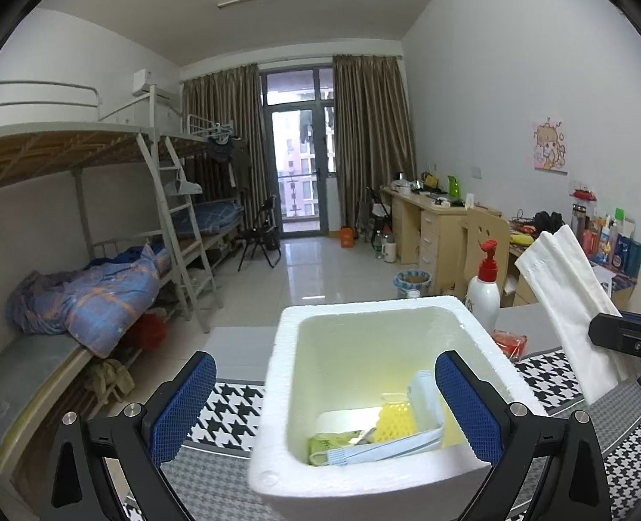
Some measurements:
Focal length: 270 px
Estimate how far from the lens the green packet at pixel (327, 443) is. Use metres.
Answer: 0.19 m
When you look at this picture and think about how far things are from the camera, which would you say is nearer, the spot at pixel (100, 268) or the spot at pixel (376, 213)?
Answer: the spot at pixel (100, 268)
Is the spot at pixel (315, 419) further away from the camera than the spot at pixel (262, 77)? Reply YES or NO.
Answer: NO
